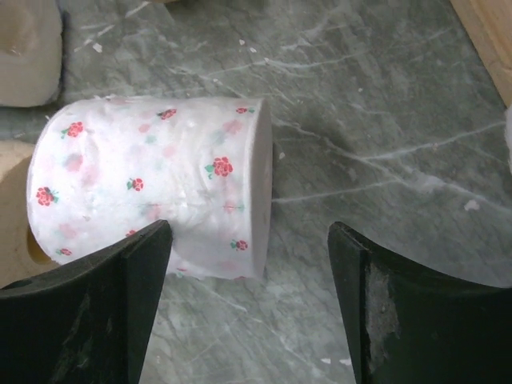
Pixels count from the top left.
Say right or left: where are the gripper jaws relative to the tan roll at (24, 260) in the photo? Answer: right
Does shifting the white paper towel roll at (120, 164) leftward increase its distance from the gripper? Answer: yes
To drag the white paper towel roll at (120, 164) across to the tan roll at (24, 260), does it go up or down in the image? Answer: down
